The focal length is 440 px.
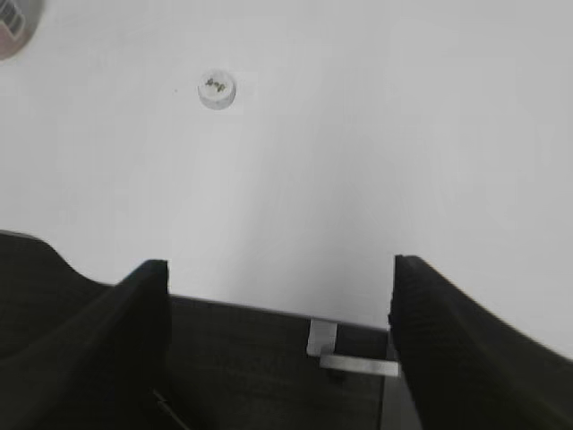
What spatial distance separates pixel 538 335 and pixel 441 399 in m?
0.281

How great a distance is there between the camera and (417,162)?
35.9 centimetres

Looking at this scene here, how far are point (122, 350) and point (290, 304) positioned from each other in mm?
232

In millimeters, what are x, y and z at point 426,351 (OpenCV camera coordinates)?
(30, 34, 98)

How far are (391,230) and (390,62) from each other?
0.505ft

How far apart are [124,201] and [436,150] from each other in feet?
0.819

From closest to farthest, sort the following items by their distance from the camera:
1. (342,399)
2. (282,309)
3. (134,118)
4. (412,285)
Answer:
(412,285)
(282,309)
(134,118)
(342,399)

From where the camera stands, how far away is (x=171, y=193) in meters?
0.333

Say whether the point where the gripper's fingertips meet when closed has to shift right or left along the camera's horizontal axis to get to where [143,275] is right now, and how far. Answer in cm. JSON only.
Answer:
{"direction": "left", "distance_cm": 3.3}

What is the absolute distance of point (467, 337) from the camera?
0.262ft

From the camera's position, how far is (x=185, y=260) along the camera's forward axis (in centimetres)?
31.7

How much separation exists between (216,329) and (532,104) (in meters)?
0.945

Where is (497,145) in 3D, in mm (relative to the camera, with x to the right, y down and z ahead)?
(175, -44, 370)

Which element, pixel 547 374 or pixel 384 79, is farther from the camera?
pixel 384 79

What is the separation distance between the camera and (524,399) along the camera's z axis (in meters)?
0.061

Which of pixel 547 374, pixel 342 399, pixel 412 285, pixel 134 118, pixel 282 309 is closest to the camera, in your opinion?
pixel 547 374

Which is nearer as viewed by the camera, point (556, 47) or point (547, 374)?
point (547, 374)

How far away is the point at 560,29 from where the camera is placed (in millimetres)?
417

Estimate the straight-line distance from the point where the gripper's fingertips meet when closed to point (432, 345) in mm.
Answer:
42

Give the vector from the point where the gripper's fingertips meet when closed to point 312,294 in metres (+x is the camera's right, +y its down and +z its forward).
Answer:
(0.019, 0.043, 0.196)

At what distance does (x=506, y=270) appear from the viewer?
0.335 meters

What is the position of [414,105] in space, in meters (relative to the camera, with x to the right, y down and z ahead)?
(0.108, -0.080, 0.377)

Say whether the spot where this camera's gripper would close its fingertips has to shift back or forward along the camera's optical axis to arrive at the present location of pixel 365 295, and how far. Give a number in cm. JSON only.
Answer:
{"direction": "forward", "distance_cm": 19.9}

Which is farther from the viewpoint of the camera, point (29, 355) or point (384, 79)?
point (384, 79)

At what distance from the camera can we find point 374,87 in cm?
37.9

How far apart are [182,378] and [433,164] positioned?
3.120 feet

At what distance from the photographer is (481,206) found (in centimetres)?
35.1
